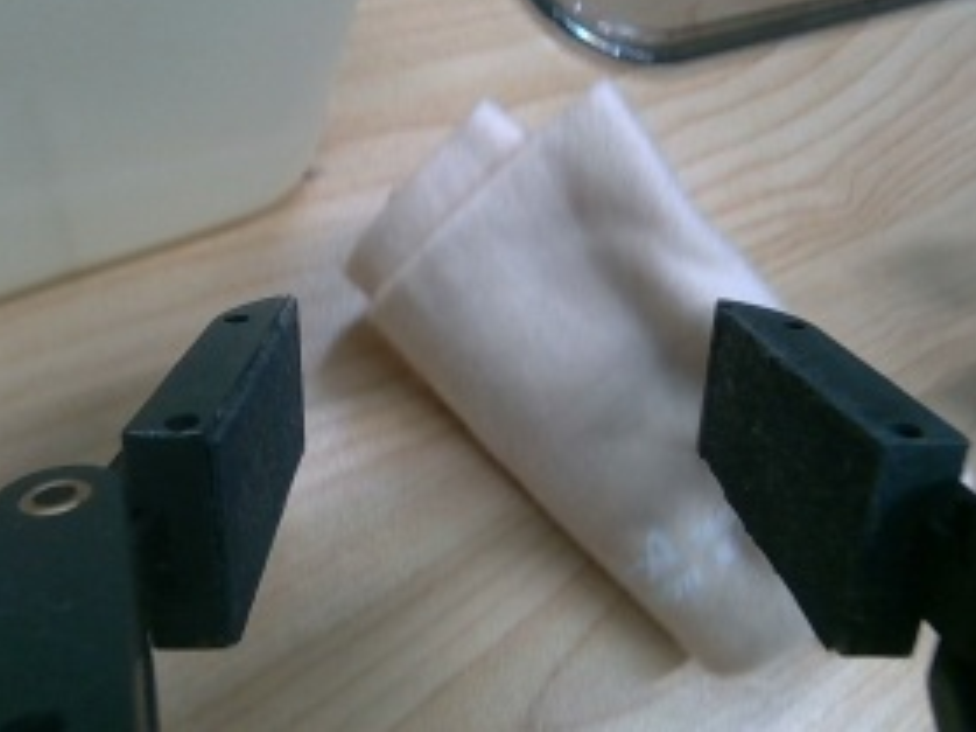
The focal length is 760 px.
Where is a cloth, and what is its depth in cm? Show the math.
Pixel: (540, 267)
Endpoints: (520, 481), (751, 271)
Apparent size = √((751 − 520)² + (481 − 271)²) = 312 px
True size ≈ 5.0 cm
Distance = focal length × true size / apparent size = 760 × 5.0 / 312 = 12.2 cm
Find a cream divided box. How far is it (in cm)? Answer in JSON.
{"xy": [12, 75], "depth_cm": 8.7}
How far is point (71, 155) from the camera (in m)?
0.10
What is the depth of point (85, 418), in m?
0.12
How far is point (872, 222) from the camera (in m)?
0.20
